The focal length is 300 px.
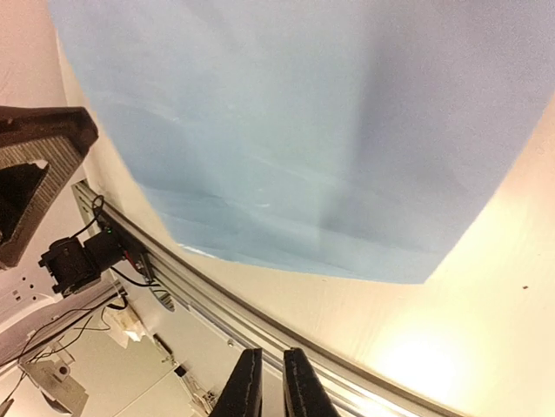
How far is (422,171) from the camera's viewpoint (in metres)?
0.139

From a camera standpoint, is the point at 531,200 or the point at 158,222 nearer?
the point at 531,200

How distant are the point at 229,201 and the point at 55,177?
0.158 meters

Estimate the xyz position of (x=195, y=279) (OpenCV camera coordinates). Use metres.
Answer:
(-0.104, 0.089, 0.362)

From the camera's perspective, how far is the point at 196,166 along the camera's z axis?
0.251 m

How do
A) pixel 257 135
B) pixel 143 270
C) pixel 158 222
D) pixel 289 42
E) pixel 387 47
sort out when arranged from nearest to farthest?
1. pixel 387 47
2. pixel 289 42
3. pixel 257 135
4. pixel 158 222
5. pixel 143 270

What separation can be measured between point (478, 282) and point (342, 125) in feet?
0.390

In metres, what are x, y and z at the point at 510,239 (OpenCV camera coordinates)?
(0.119, 0.016, 0.121)

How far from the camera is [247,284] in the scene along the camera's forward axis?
0.977 ft

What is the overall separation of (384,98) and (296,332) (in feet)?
0.768

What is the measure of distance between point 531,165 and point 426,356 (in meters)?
0.158

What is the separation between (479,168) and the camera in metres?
0.119

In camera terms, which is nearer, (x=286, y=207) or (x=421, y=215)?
(x=421, y=215)

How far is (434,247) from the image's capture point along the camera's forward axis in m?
0.153

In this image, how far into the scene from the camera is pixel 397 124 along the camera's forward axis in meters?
0.137

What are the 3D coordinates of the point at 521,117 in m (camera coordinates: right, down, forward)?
(0.106, -0.039, 0.096)

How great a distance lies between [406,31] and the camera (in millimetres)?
112

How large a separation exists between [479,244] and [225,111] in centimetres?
18.2

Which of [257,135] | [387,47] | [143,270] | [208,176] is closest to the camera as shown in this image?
[387,47]

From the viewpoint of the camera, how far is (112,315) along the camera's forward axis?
728 mm

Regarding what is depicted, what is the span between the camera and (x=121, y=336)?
74.5 centimetres

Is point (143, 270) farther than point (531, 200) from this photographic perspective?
Yes

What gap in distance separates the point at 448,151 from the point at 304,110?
0.083m
